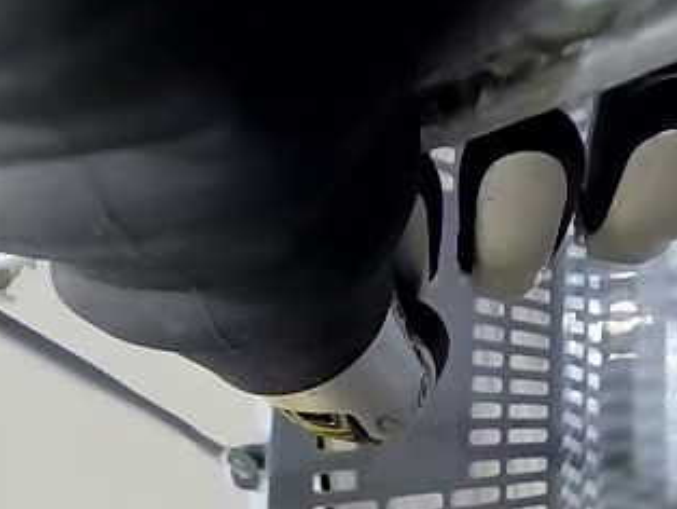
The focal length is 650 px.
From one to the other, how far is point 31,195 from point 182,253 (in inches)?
0.54

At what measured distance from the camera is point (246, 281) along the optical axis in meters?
0.071

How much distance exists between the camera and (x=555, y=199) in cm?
9.3

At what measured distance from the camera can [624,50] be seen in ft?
0.227

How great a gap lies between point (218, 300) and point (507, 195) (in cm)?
4.3

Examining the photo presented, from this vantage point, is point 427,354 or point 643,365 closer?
point 427,354

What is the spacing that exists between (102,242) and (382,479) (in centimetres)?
21.3

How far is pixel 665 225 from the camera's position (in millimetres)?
98

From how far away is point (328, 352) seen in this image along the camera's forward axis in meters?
0.087

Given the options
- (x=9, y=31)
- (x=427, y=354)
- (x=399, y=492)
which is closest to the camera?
(x=9, y=31)

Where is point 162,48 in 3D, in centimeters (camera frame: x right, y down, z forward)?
(-1.2, -1.4, 5.1)

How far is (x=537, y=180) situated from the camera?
0.090 meters

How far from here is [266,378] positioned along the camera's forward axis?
91 mm

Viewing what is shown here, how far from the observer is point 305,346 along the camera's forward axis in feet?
0.272

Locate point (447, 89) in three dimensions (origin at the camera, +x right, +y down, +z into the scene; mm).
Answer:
(12, -18, 76)

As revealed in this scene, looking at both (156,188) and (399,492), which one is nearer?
(156,188)

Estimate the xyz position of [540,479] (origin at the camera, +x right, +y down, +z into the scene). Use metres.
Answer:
(0.104, 0.116, 0.317)

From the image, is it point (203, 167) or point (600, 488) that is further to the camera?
point (600, 488)

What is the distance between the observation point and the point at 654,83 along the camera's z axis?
0.089 metres

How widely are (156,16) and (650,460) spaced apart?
1.058ft

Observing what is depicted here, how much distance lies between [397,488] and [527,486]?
0.091 m

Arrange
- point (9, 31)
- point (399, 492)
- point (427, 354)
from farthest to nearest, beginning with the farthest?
point (399, 492), point (427, 354), point (9, 31)

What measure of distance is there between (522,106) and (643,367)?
274mm
